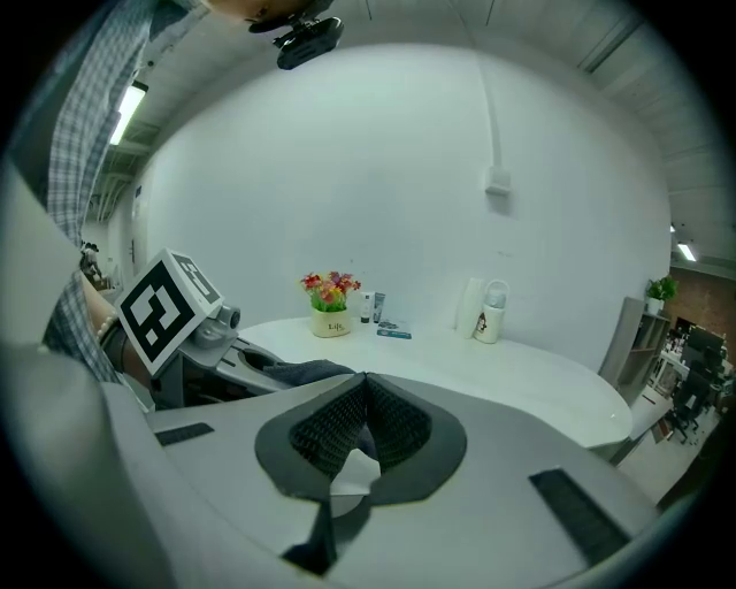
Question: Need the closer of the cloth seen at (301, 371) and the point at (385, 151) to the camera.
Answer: The cloth seen at (301, 371).

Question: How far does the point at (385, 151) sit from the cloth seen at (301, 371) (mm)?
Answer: 743 millimeters.

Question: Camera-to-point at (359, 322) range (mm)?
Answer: 633 millimeters.

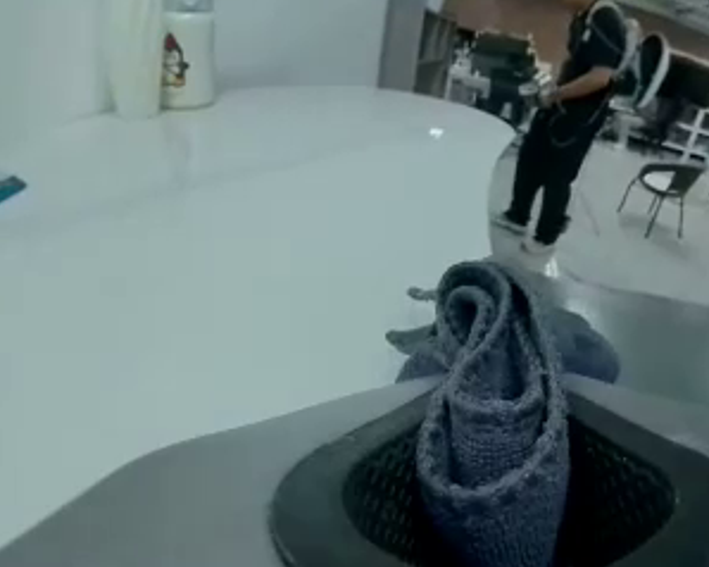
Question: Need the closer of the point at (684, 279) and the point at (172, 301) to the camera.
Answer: The point at (172, 301).

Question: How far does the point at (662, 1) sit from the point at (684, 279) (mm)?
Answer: 3676 millimeters.

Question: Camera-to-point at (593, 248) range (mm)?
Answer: 1996 millimeters.

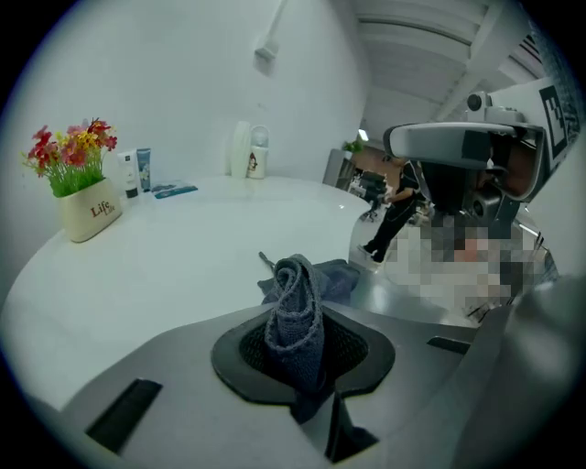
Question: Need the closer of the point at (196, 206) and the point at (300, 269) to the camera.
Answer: The point at (300, 269).

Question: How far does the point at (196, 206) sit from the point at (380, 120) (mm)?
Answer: 4470 millimeters.

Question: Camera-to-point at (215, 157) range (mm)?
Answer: 439 millimeters.

